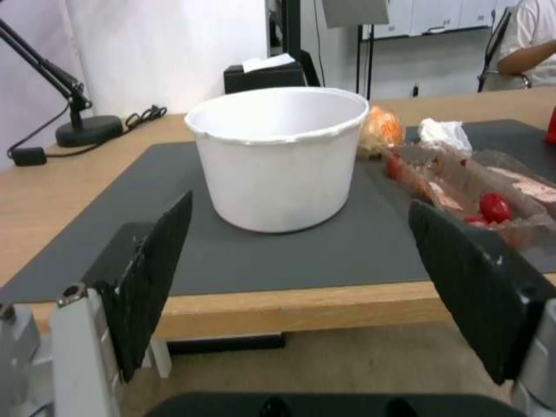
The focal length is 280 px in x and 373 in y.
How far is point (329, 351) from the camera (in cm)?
115.6
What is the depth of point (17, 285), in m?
0.27
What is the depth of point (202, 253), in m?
0.31
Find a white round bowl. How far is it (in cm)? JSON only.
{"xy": [277, 148], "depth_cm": 26.7}
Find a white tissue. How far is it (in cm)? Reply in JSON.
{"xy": [433, 132], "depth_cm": 47.4}
